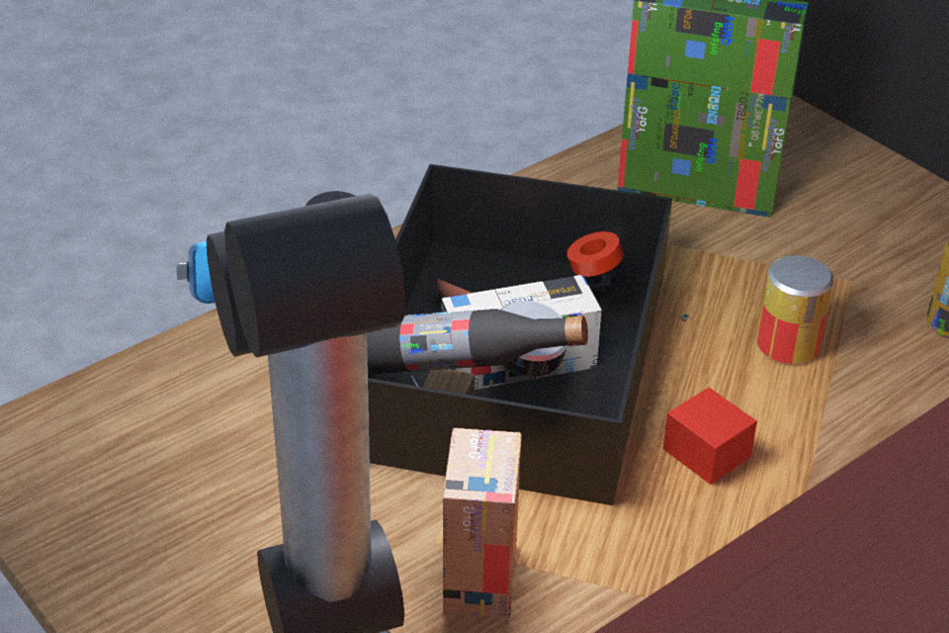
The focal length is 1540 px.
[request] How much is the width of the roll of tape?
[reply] Approx. 0.06 meters
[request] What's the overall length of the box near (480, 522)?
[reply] Approx. 0.18 meters
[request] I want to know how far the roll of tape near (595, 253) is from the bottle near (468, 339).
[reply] Approx. 0.25 meters
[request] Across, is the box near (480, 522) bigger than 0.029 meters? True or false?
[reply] True
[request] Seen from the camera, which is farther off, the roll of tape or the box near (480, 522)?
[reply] The roll of tape
